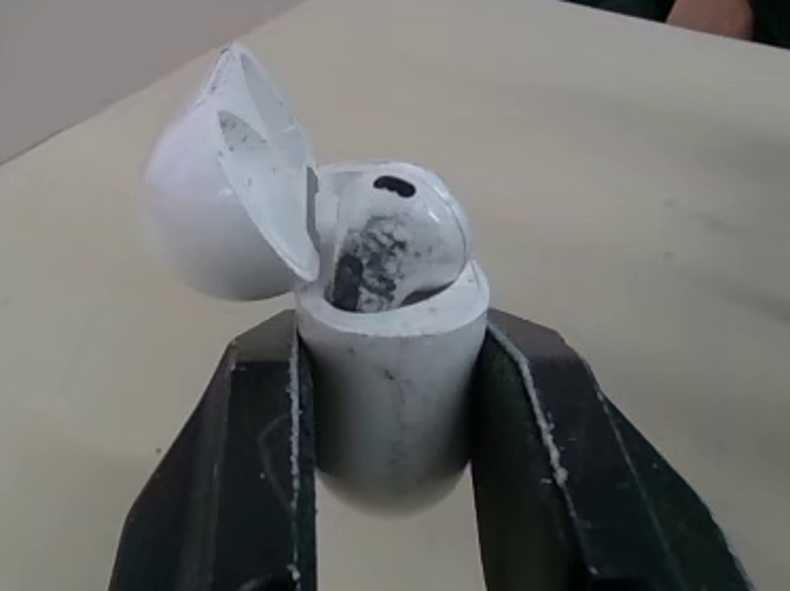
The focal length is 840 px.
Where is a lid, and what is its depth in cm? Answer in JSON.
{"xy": [227, 178], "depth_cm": 7.9}
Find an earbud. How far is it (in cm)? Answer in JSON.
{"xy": [401, 234], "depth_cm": 8.7}
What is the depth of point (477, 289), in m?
0.085
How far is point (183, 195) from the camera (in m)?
0.081
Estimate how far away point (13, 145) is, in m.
0.341
